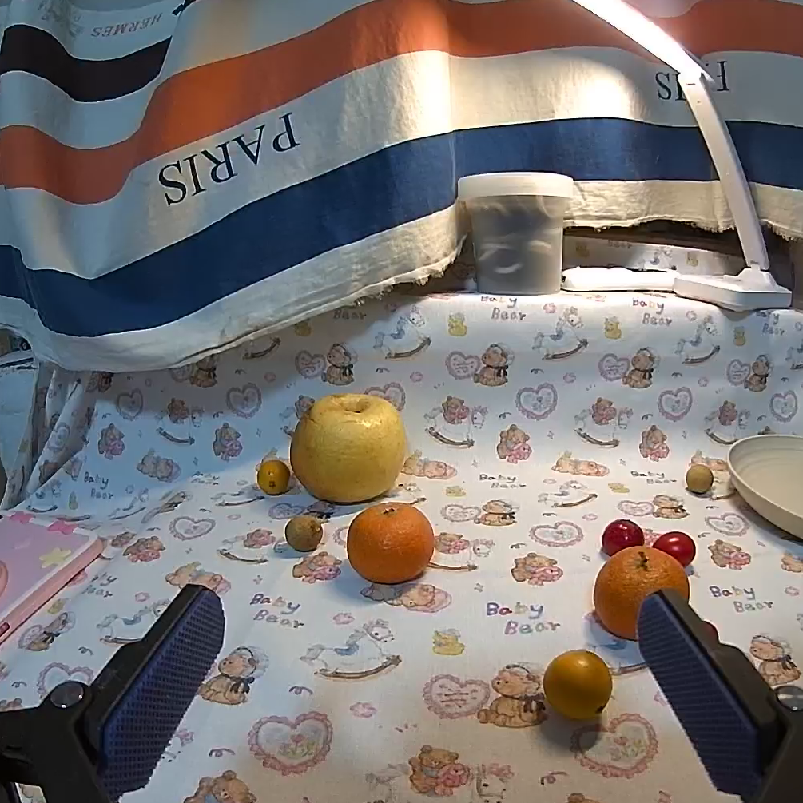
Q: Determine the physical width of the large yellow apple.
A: Approx. 3.4 in.
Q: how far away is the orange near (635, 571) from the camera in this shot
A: Approx. 8.4 in.
